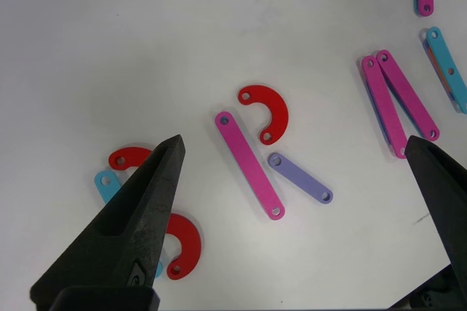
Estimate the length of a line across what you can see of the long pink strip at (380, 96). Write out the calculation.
Physical size ≈ 12.9 cm
Opposite edges: (366, 56), (403, 158)
Size in the image = √((403 - 366)² + (158 - 56)²) = 109 px
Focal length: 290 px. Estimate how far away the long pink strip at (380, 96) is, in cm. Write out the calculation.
Distance = focal length × physical size / size in the image = 290 × 12.9 / 109 = 34.3 cm
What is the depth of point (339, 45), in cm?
34.1
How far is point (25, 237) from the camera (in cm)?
27.9
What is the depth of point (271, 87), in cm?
32.6
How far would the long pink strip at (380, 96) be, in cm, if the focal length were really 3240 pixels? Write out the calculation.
Distance = focal length × physical size / size in the image = 3240 × 12.9 / 109 = 383.4 cm
